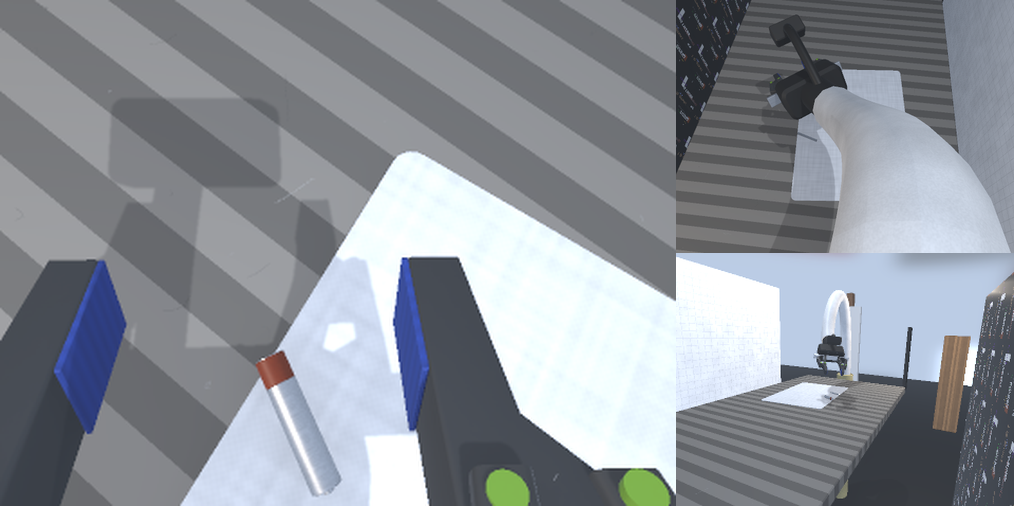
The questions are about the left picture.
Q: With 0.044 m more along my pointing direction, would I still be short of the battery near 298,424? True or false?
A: False.
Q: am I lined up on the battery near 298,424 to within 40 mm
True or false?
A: False.
